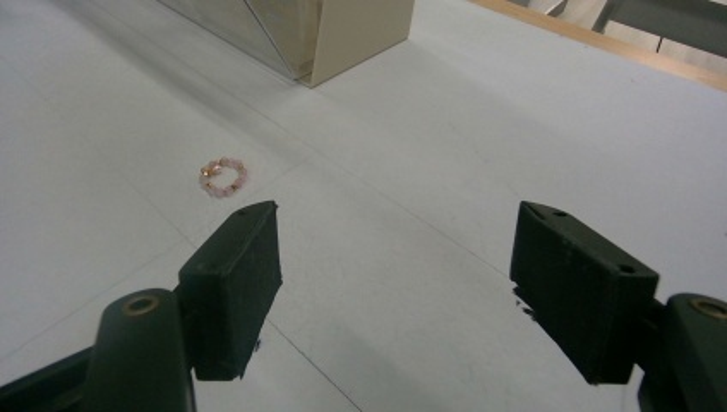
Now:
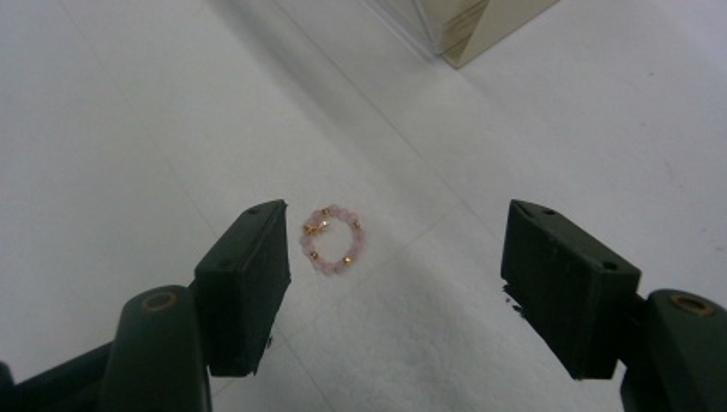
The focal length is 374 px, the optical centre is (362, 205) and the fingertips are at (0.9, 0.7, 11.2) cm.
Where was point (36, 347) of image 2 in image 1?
out of view
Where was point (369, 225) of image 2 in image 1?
[251, 168]
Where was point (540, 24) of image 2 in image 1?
[367, 66]
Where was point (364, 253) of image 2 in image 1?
[247, 183]
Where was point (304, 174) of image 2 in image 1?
[202, 144]
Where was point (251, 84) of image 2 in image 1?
[163, 103]
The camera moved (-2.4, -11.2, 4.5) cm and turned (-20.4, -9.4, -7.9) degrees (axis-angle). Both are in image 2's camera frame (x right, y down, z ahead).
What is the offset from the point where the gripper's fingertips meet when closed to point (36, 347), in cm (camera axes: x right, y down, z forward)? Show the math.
In image 1: out of view, so can't triangulate
Estimated depth ≈ 14.0 cm
Right of the camera = (x − centre x) × depth / focal length = (36 − 362) × 14.0 / 374 = -12.2 cm
Down from the camera = (y − centre y) × depth / focal length = (347 − 205) × 14.0 / 374 = 5.3 cm
Offset = (right, down, depth) − fingertips = (-12.2, 5.3, 14.0) − (0.9, 0.7, 11.2) = (-13.1, 4.6, 2.8) cm
Between the fingers? no
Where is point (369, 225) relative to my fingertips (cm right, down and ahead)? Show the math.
In image 1: (251, 168)
Lens distortion: small
Without the rotation = (251, 168) rotated by (20.4, 9.4, 7.9) degrees = (323, 14)
Disparity in y = 14 − 225 = -211 px
Pixels from centre = 14 − 205 = -191 px
Depth = (focal length × move down − pixels from centre × move ahead) / disparity = (374 × (-11.2) − (-191) × 4.5) / (-211) = (-4188.8 − (-859.5)) / (-211) = -3329.3 / (-211) = 15.8 cm
Right of the camera = (x − centre x) × depth / focal length = (369 − 362) × 15.8 / 374 = 0.3 cm
Down from the camera = (y − centre y) × depth / focal length = (225 − 205) × 15.8 / 374 = 0.8 cm
Offset = (right, down, depth) − fingertips = (0.3, 0.8, 15.8) − (0.9, 0.7, 11.2) = (-0.6, 0.1, 4.6) cm
Between the fingers? no
